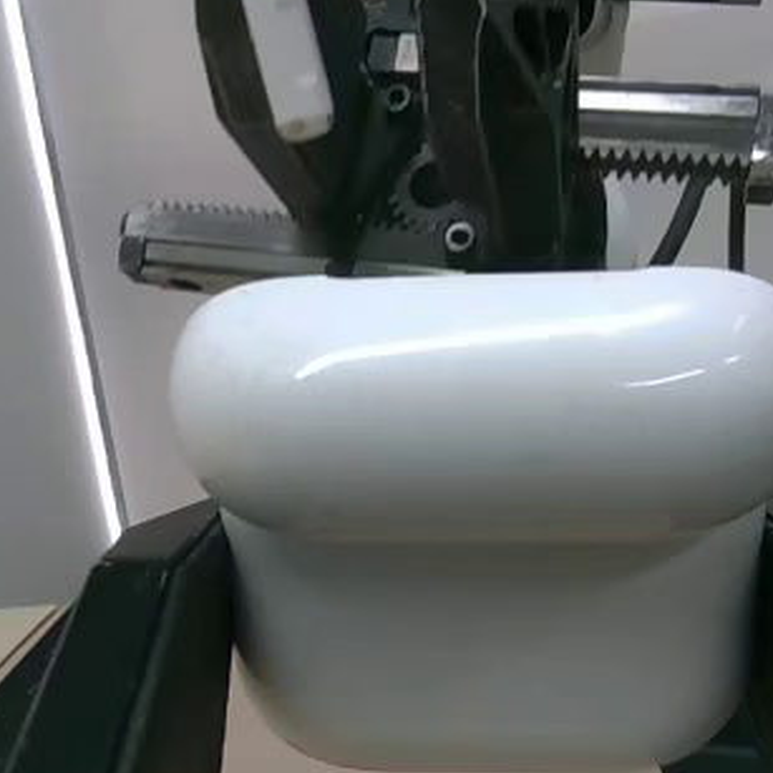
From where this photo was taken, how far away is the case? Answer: 3.1 in.
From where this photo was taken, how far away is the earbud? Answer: 4.6 in.
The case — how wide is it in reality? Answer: 1.9 in.
